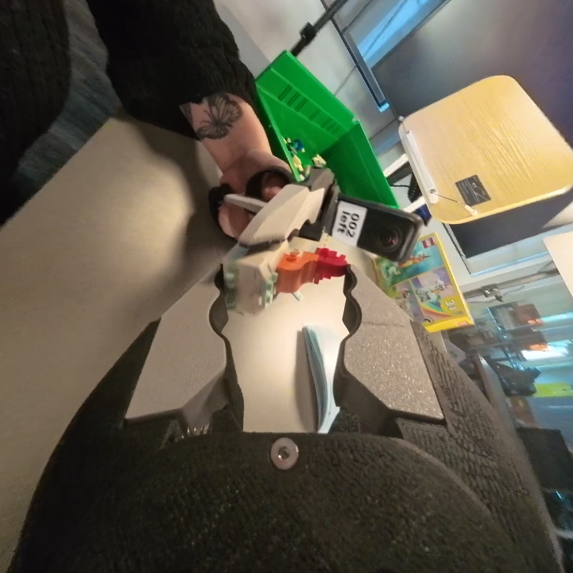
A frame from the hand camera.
Query: Between the grey table near (93, 248) and the open booklet near (319, 372), which is at greater depth?
Result: open booklet
Query: Determine whether the green bin near (310, 118) is located at a distance greater than 30 cm from the camera. Reply YES or NO.
Result: YES
Query: what is distance of the yellow lego box near (428, 285) to the camera
Answer in cm. Number only.
Result: 47.5
Query: whats closer to the camera pixel (359, 152) or pixel (551, 396)
Result: pixel (359, 152)
